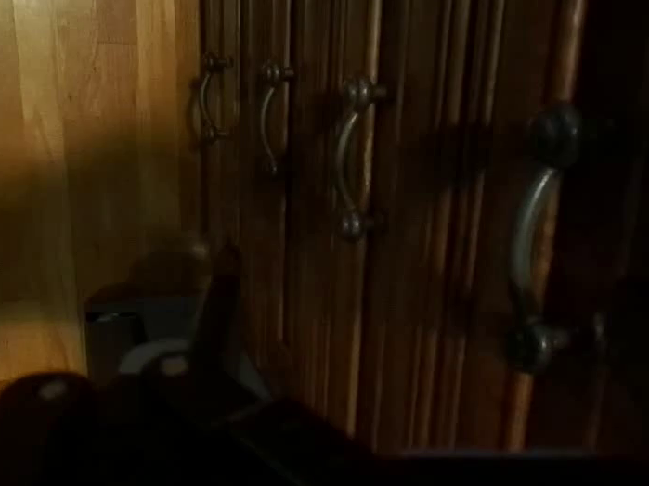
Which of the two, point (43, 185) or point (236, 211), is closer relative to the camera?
point (236, 211)

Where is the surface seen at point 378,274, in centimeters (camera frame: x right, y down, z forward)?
(3.2, 1.9, 40.8)

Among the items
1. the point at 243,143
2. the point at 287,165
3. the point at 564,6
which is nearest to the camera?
the point at 564,6

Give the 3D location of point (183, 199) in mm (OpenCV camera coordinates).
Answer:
(-209, -64, 995)

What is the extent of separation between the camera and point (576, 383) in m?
0.249

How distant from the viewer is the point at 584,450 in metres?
0.247

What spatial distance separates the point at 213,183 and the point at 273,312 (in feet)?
0.897

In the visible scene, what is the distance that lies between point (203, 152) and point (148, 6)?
210mm

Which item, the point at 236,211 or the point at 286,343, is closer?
the point at 286,343

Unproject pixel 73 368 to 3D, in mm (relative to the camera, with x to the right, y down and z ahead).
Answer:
(-378, 189, 1011)

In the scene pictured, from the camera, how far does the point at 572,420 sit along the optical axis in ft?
0.828

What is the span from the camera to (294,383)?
23.16 inches

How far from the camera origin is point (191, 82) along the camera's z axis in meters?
0.947

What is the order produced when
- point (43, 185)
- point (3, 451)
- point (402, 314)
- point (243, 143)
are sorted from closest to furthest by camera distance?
point (3, 451), point (402, 314), point (243, 143), point (43, 185)

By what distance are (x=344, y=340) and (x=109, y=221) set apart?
23.61 inches

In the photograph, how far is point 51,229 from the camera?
938mm

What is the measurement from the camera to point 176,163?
974 mm

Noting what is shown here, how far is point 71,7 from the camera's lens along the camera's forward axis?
86.4cm

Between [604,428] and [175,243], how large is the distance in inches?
33.05

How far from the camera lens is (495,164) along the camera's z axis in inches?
11.27

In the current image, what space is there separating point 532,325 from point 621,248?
1.69 inches

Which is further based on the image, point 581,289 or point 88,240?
point 88,240

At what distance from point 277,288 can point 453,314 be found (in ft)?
1.004
